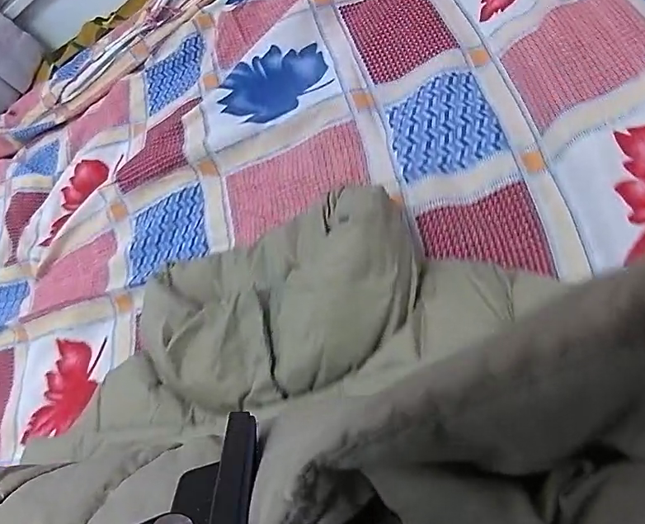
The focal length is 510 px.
What's the camera depth reading for pixel column 200, row 290? Answer: about 40.3 centimetres
what is the distance from camera to pixel column 376, row 150 minus the distance to pixel column 207, row 338 Answer: about 6.7 centimetres
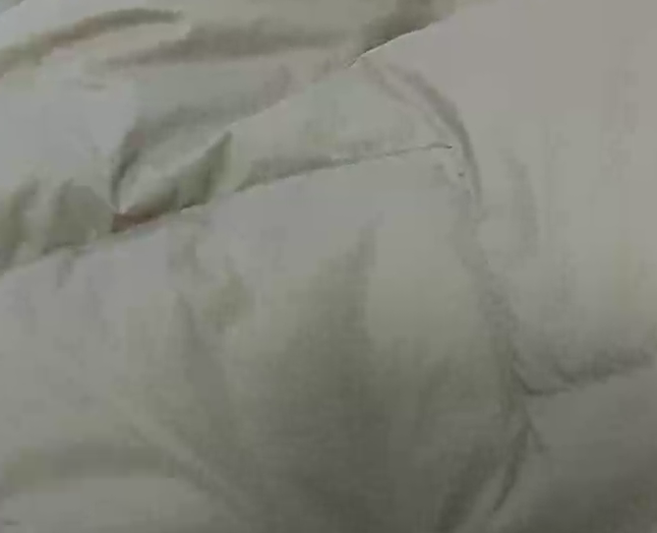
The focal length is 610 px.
What's the camera depth reading for pixel column 627, row 281? Answer: about 10.9 centimetres
what is the distance from camera to pixel column 481, row 114 minus the distance to pixel column 636, row 285 Answer: about 2.2 centimetres
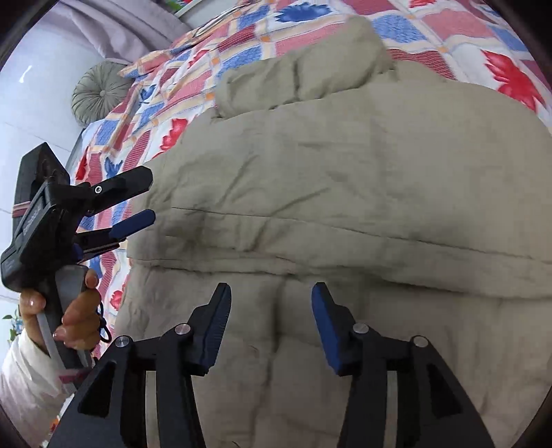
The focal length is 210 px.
What's the camera depth reading for pixel column 270, row 311? Answer: about 15.3 centimetres
what is the distance from camera to pixel column 114, row 266 minus the distance to the folded sleeve seen at column 307, row 69 Answer: about 19.8 centimetres
